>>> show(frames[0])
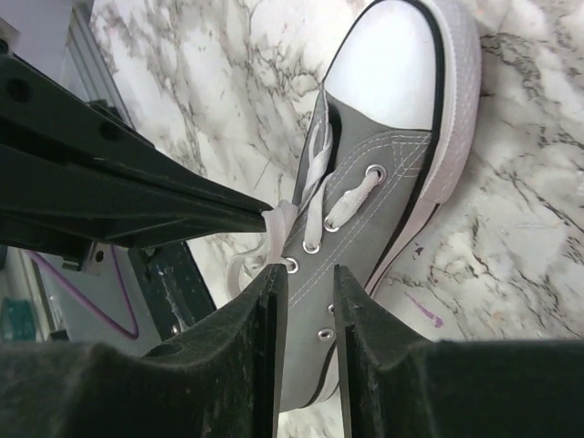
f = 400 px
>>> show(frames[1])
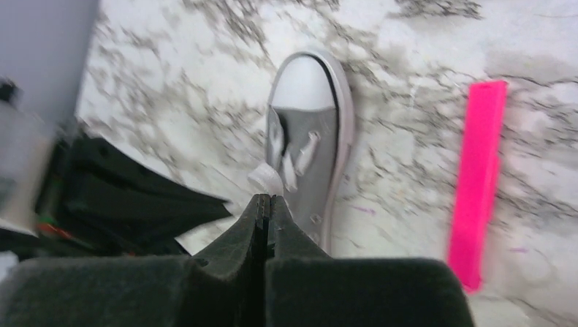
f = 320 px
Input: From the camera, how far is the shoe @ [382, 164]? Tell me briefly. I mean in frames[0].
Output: That's 174 millimeters.
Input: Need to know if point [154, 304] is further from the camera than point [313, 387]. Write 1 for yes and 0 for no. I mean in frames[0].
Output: 1
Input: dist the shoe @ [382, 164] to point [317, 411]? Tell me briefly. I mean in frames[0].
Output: It comes to 200 millimeters.
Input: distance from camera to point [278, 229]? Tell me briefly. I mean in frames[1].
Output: 98 millimeters from the camera.
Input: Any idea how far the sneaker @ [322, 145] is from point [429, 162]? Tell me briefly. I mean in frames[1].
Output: Roughly 91 millimeters in a straight line.
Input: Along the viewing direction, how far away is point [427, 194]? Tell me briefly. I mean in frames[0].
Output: It's about 179 millimeters away.
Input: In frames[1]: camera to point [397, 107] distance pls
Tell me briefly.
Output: Its depth is about 281 millimeters.
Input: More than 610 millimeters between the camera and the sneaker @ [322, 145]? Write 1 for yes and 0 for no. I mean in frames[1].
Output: 0
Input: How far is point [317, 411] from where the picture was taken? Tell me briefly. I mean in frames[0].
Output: 286 millimeters.
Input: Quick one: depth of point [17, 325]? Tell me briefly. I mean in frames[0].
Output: It's 2003 millimeters away.
